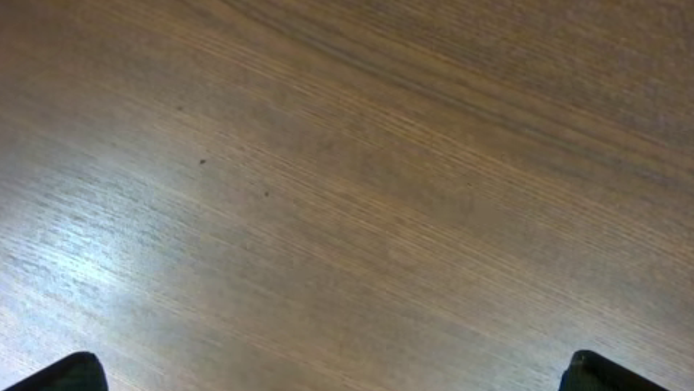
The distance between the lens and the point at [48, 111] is 0.280 m.
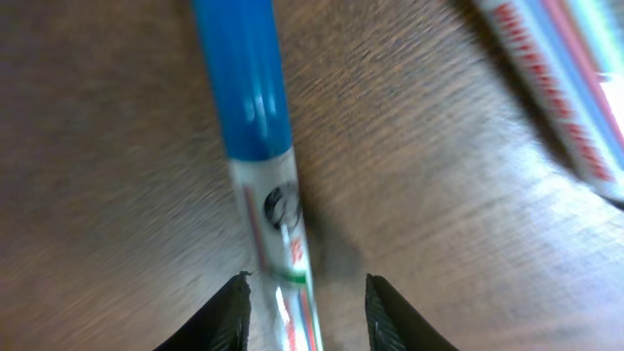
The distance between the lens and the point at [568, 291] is 0.098 m.
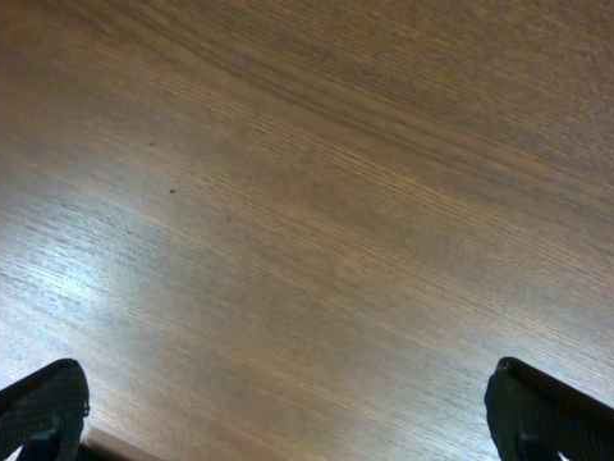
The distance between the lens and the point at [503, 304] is 0.260 m.
